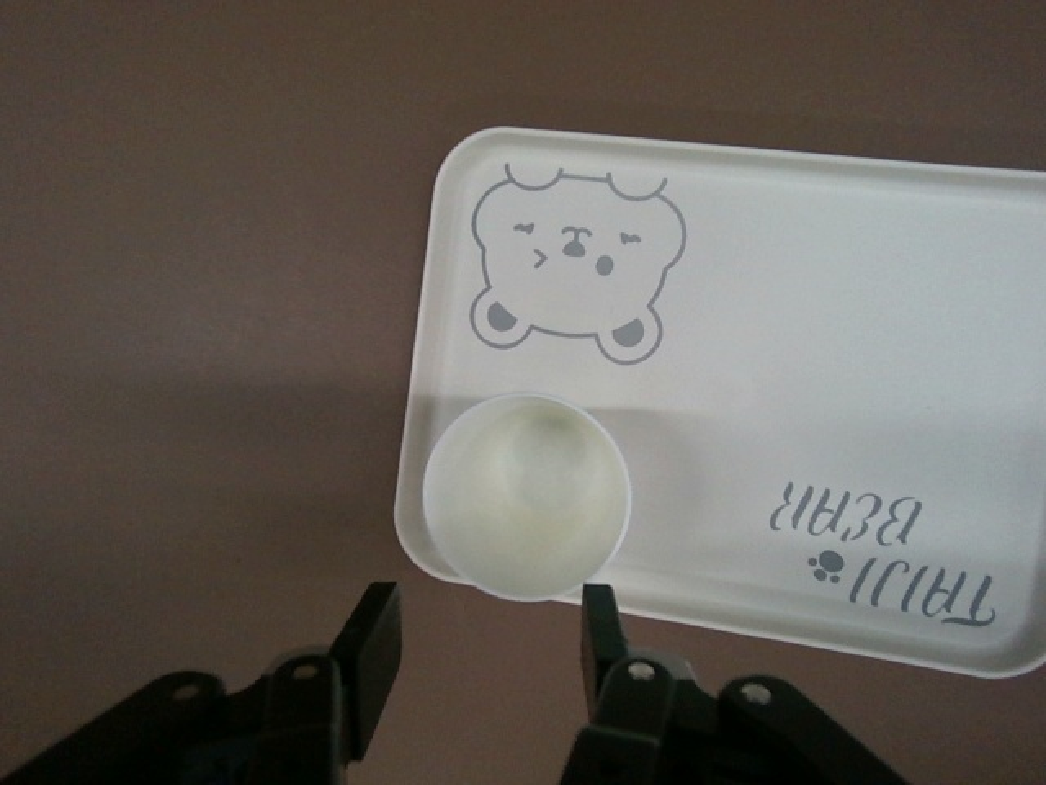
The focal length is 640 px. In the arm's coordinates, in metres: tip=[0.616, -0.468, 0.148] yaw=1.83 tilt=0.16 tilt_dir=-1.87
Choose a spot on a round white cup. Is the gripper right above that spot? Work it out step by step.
Round white cup: at (528, 489)
Going straight down, the gripper lands at: (548, 524)
Error right in the picture ≈ -0.010 m
Error up in the picture ≈ 0.017 m
Picture right, in the arm's axes = (cos(yaw), sin(yaw)) = (cos(1.83), sin(1.83)) = (-0.256, 0.967)
Picture up, in the arm's axes = (-sin(yaw), cos(yaw)) = (-0.967, -0.256)
Move = error right × picture right + error up × picture up = -0.010 × (-0.256, 0.967) + 0.017 × (-0.967, -0.256) = (-0.014, -0.014) m
New position = tip + move = (0.616, -0.468) + (-0.014, -0.014) = (0.602, -0.482) m
Length of the move = √((-0.014)² + (-0.014)²) = 0.01980 m
Lined up (within 0.02 m)? 0.01980 < 0.02, so yes
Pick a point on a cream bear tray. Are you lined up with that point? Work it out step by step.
Cream bear tray: at (801, 336)
Going straight down, the gripper lands at: (548, 524)
Error right in the picture ≈ 0.120 m
Error up in the picture ≈ 0.089 m
Picture right, in the arm's axes = (cos(yaw), sin(yaw)) = (cos(1.83), sin(1.83)) = (-0.256, 0.967)
Picture up, in the arm's axes = (-sin(yaw), cos(yaw)) = (-0.967, -0.256)
Move = error right × picture right + error up × picture up = 0.120 × (-0.256, 0.967) + 0.089 × (-0.967, -0.256) = (-0.117, 0.093) m
New position = tip + move = (0.616, -0.468) + (-0.117, 0.093) = (0.499, -0.375) m
Length of the move = √((-0.117)² + 0.093²) = 0.149 m
Lined up (within 0.02 m)? 0.149 ≥ 0.02, so no
